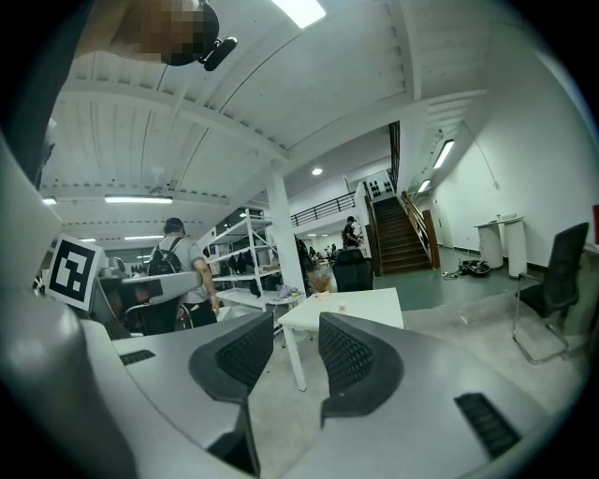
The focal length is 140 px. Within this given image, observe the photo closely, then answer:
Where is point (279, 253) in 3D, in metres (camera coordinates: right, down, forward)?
(-0.292, 0.179, 2.159)

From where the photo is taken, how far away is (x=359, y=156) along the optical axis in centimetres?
581.1

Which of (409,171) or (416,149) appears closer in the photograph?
(416,149)

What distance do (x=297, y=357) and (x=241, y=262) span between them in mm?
1425

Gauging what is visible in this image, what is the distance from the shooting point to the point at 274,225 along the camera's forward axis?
2.205 metres

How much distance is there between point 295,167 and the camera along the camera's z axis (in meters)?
2.130

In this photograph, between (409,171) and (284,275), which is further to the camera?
(409,171)

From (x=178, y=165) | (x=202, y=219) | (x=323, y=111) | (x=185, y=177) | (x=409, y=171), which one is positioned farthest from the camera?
(x=202, y=219)

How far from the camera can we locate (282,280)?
2598 millimetres

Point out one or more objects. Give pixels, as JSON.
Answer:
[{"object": "staircase", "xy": [402, 239]}]

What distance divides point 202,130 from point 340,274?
7.974 feet

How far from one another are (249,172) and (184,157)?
3.617 feet

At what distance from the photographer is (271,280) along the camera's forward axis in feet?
8.468

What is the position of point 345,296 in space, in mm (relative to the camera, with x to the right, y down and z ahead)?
(418, 481, 1165)

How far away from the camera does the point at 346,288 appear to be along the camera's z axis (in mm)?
1625

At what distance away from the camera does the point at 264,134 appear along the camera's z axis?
5.167 feet

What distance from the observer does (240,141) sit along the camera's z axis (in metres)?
1.597

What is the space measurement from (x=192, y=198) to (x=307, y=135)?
7.933 ft
